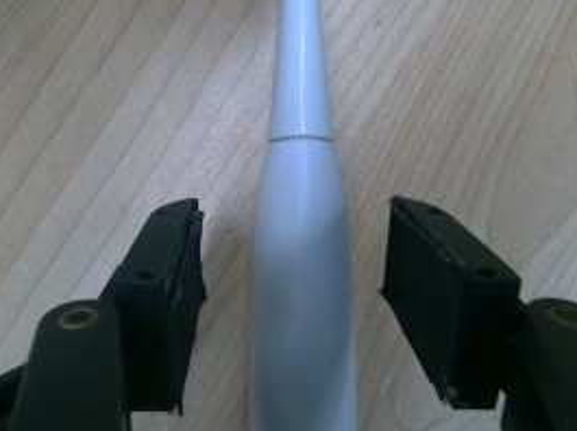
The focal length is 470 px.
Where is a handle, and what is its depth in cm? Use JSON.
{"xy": [301, 308], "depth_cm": 10.4}
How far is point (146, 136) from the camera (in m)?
0.130
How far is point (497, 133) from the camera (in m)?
0.126
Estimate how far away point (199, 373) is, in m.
0.126
